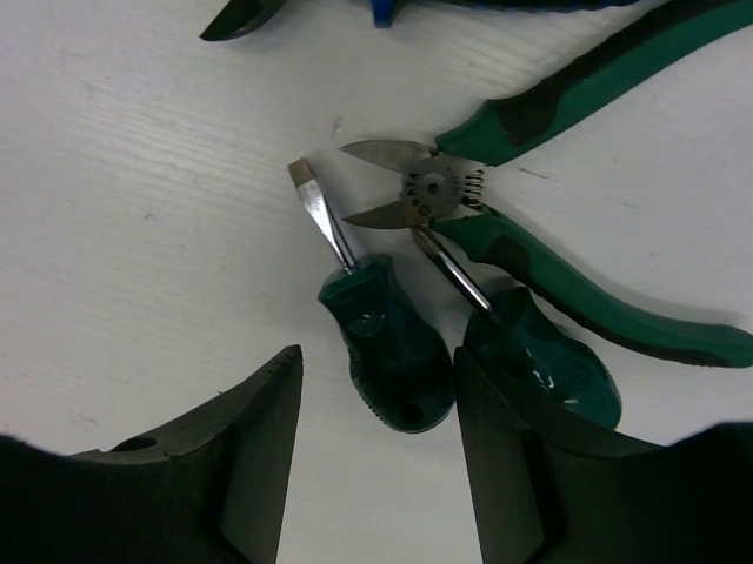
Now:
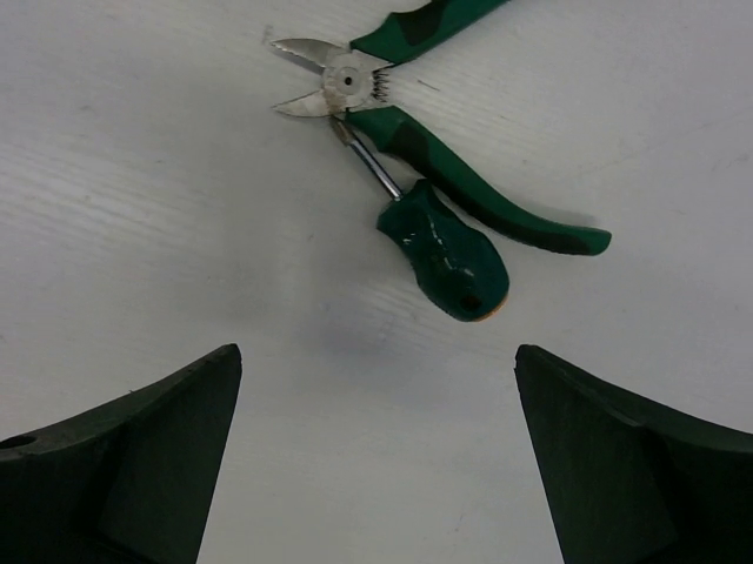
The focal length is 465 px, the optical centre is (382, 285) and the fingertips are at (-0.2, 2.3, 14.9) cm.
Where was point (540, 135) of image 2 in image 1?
[677, 225]
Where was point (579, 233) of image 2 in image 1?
[718, 349]
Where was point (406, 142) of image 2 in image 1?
[503, 253]
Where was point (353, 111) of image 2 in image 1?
[439, 221]
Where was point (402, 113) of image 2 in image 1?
[500, 220]
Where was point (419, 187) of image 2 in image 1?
[517, 309]
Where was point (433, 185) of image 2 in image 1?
[533, 292]
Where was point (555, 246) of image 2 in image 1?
[686, 358]
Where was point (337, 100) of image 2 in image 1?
[419, 210]
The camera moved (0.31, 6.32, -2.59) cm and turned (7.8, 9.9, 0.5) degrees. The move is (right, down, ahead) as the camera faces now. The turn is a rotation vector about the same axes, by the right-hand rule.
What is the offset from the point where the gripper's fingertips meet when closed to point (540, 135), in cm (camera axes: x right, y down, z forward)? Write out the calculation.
Same point in image 1: (677, 225)
Lens distortion: small
Corrected for the turn = (677, 225) rotated by (-7.8, -9.9, -0.5) degrees = (572, 289)
Shift in y = 289 - 135 = 154 px
Pixels from centre = 289 - 285 = 4 px
Depth = (focal length · move down - pixels from centre · move ahead) / shift = (465 · 6.32 - 4 · (-2.59)) / 154 = (2938.8 - (-10.36)) / 154 = 2949.16 / 154 = 19.2 cm
Right of the camera = (x - centre x) · depth / focal length = (540 - 382) · 19.2 / 465 = 6.5 cm
Down from the camera = (y - centre y) · depth / focal length = (135 - 285) · 19.2 / 465 = -6.2 cm
From the fingertips = (right, down, depth) - fingertips = (6.5, -6.2, 19.2) - (-0.2, 2.3, 14.9) = (6.7, -8.5, 4.3) cm
Between the fingers? no
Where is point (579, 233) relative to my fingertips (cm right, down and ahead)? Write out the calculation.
Same point in image 1: (718, 349)
Lens distortion: small
Corrected for the turn = (718, 349) rotated by (-7.8, -9.9, -0.5) degrees = (616, 403)
Shift in y = 403 - 233 = 170 px
Pixels from centre = 403 - 285 = 118 px
Depth = (focal length · move down - pixels from centre · move ahead) / shift = (465 · 6.32 - 118 · (-2.59)) / 170 = (2938.8 - (-305.62)) / 170 = 3244.42 / 170 = 19.1 cm
Right of the camera = (x - centre x) · depth / focal length = (579 - 382) · 19.1 / 465 = 8.1 cm
Down from the camera = (y - centre y) · depth / focal length = (233 - 285) · 19.1 / 465 = -2.1 cm
From the fingertips = (right, down, depth) - fingertips = (8.1, -2.1, 19.1) - (-0.2, 2.3, 14.9) = (8.3, -4.4, 4.2) cm
Between the fingers? no
